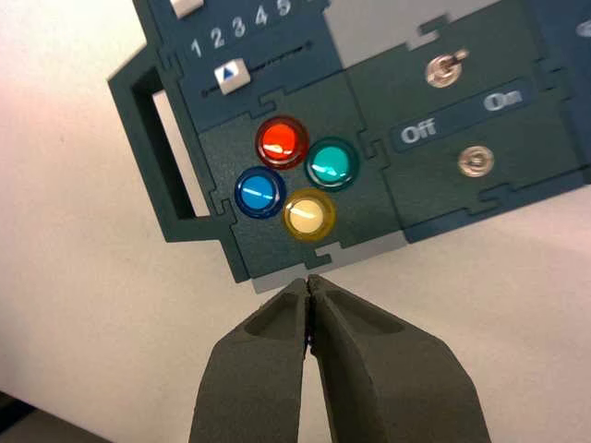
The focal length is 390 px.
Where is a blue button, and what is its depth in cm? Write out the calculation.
Pixel: (259, 193)
Opposite edges: (251, 217), (268, 168)
Apparent size = √((268 - 251)² + (217 - 168)²) = 52 px
Actual size ≈ 3.2 cm
Distance = focal length × actual size / apparent size = 390 × 3.2 / 52 = 24.0 cm
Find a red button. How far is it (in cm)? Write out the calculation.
Pixel: (281, 140)
Opposite edges: (255, 143), (308, 143)
Apparent size = 308 - 255 = 53 px
Actual size ≈ 3.2 cm
Distance = focal length × actual size / apparent size = 390 × 3.2 / 53 = 23.5 cm
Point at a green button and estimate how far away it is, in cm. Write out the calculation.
Pixel: (331, 163)
Opposite edges: (305, 165), (357, 165)
Apparent size = 357 - 305 = 52 px
Actual size ≈ 3.1 cm
Distance = focal length × actual size / apparent size = 390 × 3.1 / 52 = 23.2 cm
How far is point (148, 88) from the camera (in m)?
0.265
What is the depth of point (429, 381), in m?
0.072
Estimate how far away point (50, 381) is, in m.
0.396
